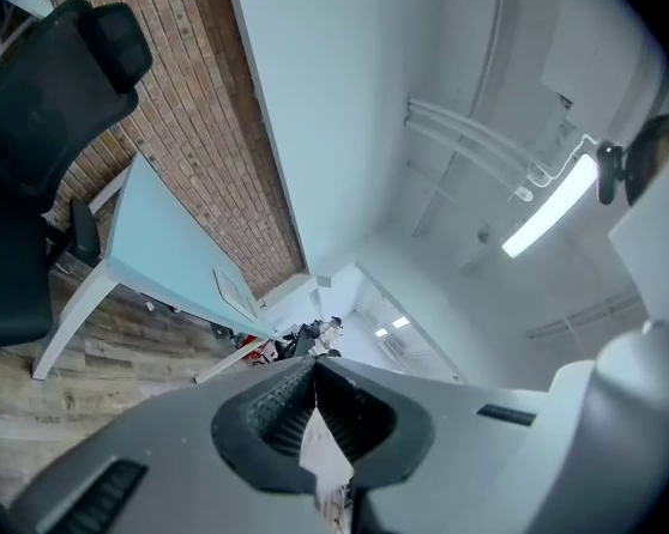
Estimate how far the surface at (423, 279) lies from the surface at (174, 156) in the physical scene. Measure in feet. No need to be exact. -> It comes to 10 feet.
What's the depth to the surface at (295, 319) in feet? No need to be exact. -> The depth is 13 feet.
Depth reading at the surface at (399, 168) in feet? No need to be exact. -> Depth: 7 feet.
Which sits closer to the camera, the surface at (174, 156) or the surface at (245, 272), in this frame? -> Should be the surface at (174, 156).
So how far away from us is the surface at (379, 182) in this picture in feet? No need to be exact. -> I'd estimate 7 feet.
In this photo, does the surface at (293, 319) lie less than 25 feet from the point the shot was taken from? -> yep
